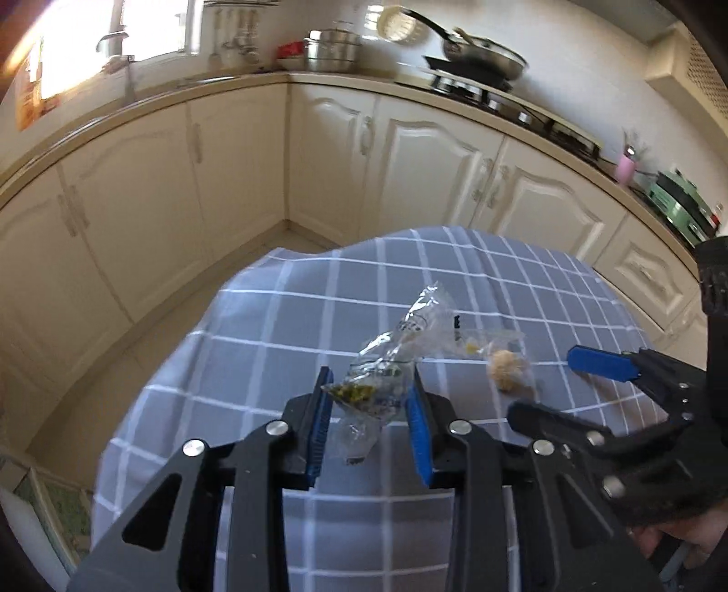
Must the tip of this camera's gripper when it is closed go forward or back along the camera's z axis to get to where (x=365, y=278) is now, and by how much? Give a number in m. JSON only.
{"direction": "forward", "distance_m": 0.061}

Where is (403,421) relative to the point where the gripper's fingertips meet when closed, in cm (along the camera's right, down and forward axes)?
(1.9, 2.4, 0.0)

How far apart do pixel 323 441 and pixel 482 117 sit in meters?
0.812

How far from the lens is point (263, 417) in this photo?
12.1 cm

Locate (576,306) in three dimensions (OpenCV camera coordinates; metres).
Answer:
(0.201, 0.001, 0.212)

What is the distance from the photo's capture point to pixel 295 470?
0.214 ft

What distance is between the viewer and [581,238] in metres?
0.615

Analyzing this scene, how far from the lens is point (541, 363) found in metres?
0.165

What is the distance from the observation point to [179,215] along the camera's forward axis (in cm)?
76.7

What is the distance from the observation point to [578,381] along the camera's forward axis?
158 mm

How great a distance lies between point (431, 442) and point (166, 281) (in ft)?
3.579

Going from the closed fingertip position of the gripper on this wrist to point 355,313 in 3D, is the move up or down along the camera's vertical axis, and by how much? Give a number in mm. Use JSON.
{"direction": "up", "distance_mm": 29}

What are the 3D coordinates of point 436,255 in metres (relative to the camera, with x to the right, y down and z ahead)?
(0.058, -0.040, 0.221)

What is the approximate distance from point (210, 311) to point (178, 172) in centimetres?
83.4

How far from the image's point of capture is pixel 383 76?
107.6 cm

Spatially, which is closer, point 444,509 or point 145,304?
point 444,509

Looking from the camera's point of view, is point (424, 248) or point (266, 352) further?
point (424, 248)

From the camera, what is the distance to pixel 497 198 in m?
0.716

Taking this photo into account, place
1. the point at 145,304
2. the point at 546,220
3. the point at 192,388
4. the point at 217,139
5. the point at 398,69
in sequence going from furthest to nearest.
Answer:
the point at 398,69
the point at 145,304
the point at 217,139
the point at 546,220
the point at 192,388

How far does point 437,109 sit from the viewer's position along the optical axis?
64.0cm

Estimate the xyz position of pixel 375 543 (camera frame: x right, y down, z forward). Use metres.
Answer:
(0.004, 0.103, 0.089)

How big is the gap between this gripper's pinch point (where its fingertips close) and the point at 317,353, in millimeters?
33

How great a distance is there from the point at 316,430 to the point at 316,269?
0.417ft

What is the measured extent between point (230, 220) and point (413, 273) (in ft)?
3.369

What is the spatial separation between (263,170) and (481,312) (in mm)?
1091

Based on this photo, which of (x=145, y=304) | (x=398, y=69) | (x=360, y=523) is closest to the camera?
(x=360, y=523)
